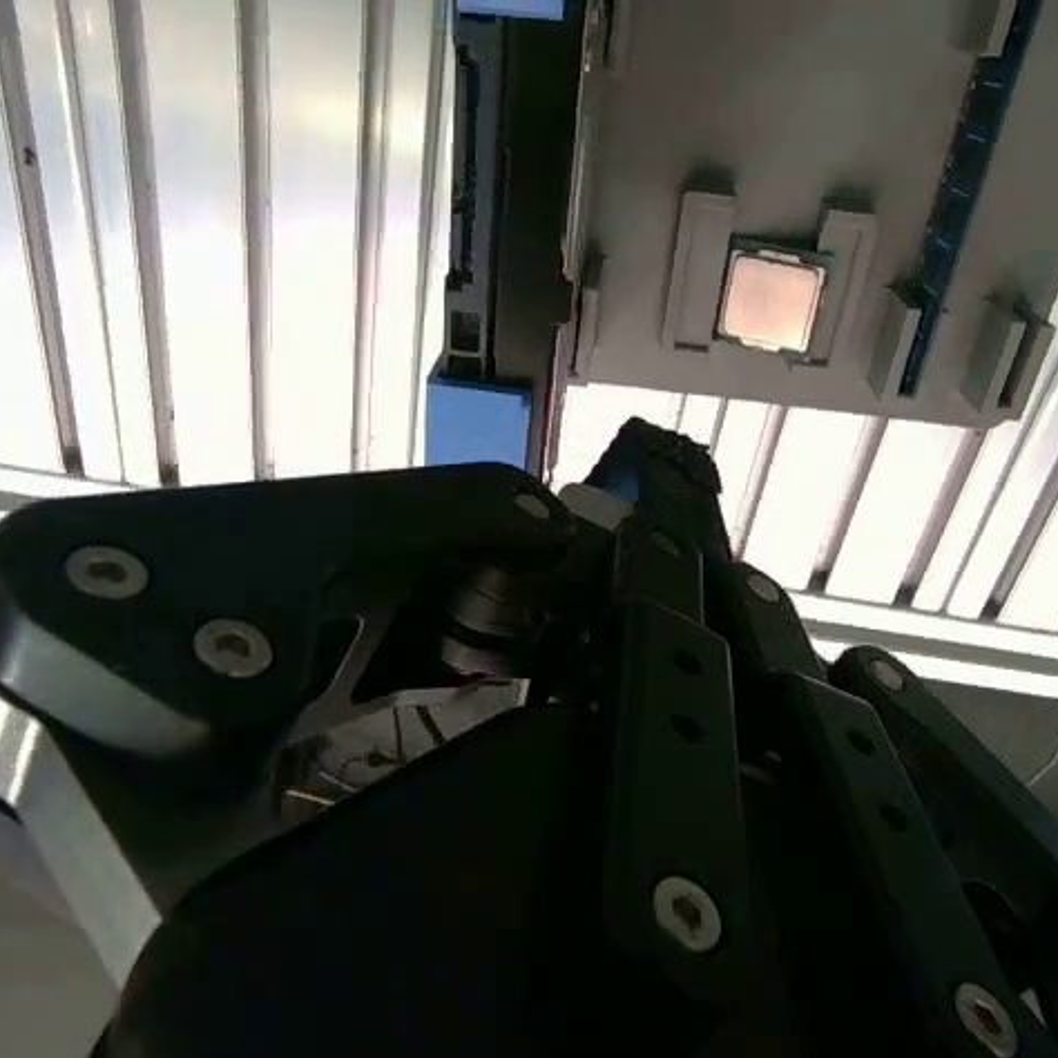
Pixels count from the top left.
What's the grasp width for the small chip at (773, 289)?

around 0.032m

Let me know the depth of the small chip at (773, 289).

around 0.302m

